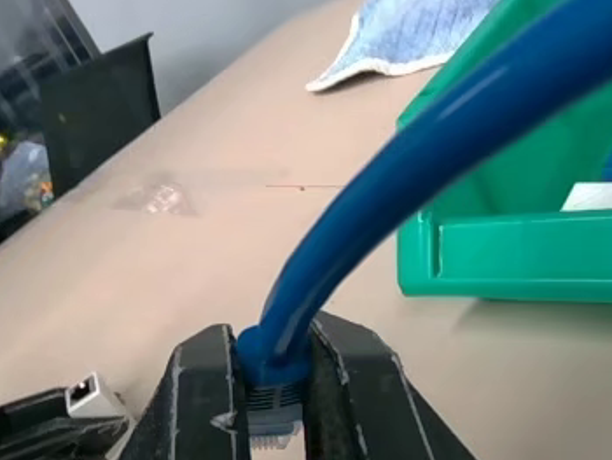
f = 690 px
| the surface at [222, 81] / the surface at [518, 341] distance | 594 mm. |
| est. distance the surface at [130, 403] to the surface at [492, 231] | 180 mm. |
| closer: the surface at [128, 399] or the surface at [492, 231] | The surface at [492, 231]. |
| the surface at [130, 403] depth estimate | 311 mm. |
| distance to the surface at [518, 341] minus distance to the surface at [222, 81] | -534 mm. |
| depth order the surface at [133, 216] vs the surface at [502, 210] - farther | The surface at [133, 216]. |
